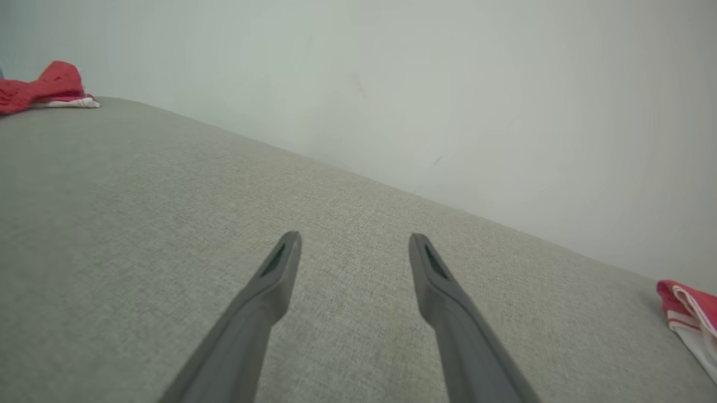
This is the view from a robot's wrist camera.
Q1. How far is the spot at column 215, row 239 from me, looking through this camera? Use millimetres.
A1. 173 mm

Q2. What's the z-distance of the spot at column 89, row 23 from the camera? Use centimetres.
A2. 61.0 cm

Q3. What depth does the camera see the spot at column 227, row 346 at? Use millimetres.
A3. 66 mm

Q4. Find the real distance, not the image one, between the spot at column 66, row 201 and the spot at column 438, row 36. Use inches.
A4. 17.6 in

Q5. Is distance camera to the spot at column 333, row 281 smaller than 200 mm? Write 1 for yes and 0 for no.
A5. 1

